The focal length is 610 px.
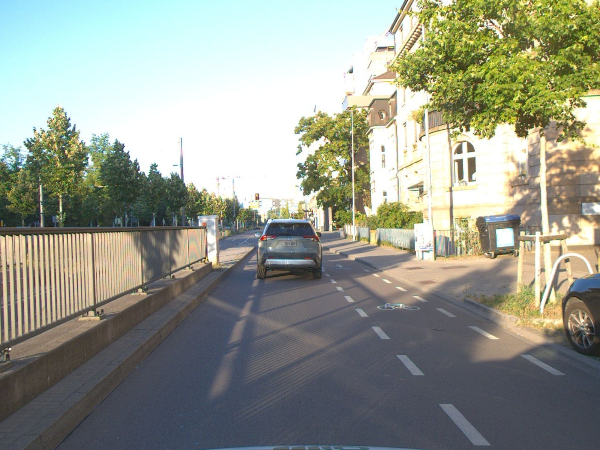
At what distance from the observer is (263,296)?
43.4 feet

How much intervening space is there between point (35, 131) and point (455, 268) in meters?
18.3

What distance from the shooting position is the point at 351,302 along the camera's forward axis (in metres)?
12.5

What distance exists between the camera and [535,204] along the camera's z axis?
75.1 feet

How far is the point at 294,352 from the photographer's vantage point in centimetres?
749

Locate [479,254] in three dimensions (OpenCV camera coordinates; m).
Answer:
(6.71, 1.04, 22.85)

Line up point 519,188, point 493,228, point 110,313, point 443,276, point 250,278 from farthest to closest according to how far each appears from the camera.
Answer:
1. point 519,188
2. point 493,228
3. point 250,278
4. point 443,276
5. point 110,313

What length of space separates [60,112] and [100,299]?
21.2 meters

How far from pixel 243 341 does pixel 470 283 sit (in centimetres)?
818

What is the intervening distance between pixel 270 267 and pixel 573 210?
11.7m

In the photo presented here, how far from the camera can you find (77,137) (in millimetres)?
26138

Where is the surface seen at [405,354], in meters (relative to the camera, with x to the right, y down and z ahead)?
(1.29, 1.51, 7.43)

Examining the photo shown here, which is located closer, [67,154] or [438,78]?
[438,78]

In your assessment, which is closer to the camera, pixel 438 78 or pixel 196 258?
pixel 438 78

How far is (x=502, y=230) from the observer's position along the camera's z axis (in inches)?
836

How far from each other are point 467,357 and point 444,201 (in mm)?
21435

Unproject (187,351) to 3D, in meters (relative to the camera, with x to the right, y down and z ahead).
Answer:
(-1.40, 1.49, 7.49)

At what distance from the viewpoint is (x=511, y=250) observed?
70.0 ft

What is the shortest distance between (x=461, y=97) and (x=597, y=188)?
44.5 ft

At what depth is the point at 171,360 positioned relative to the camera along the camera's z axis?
23.0ft

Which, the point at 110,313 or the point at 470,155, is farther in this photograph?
the point at 470,155

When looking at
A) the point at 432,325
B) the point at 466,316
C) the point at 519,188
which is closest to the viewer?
the point at 432,325

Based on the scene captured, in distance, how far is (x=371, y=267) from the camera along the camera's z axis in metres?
23.0
